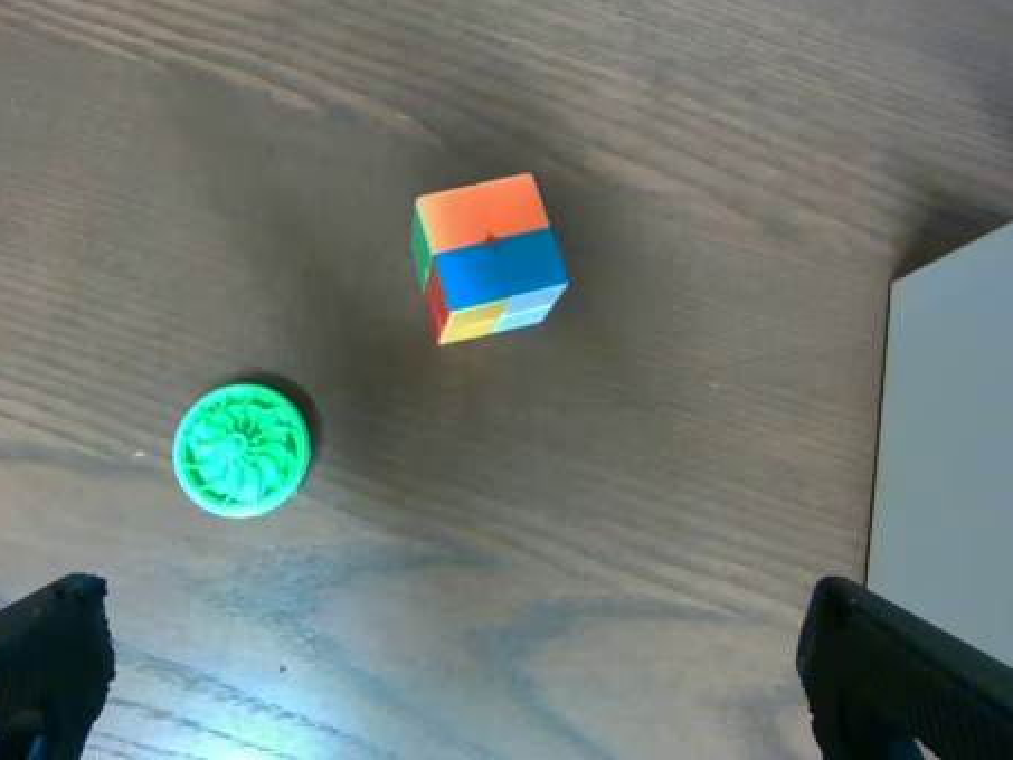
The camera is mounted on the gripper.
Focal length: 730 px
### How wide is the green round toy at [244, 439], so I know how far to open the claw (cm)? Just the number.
5.1

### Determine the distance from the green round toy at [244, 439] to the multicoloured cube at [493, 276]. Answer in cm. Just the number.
11.4

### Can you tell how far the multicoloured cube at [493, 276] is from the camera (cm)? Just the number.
28.0

